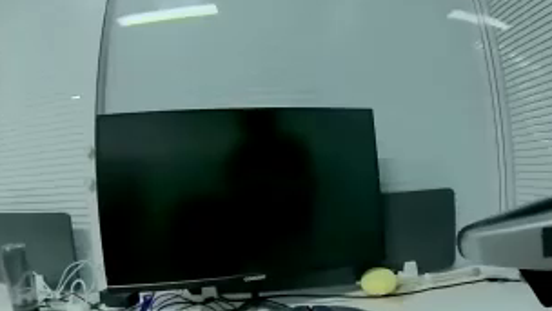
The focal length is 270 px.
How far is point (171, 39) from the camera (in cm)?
75.0
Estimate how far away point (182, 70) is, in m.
0.75
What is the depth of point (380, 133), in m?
0.80
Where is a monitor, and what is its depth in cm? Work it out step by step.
Location: (269, 197)
Endpoints: (238, 109), (240, 278)
Apparent size = sqrt((240 - 238)**2 + (278 - 109)**2) = 169 px
Real size ~ 36.3 cm
Distance from the camera = focal length * real size / apparent size = 270 * 36.3 / 169 = 58.0 cm
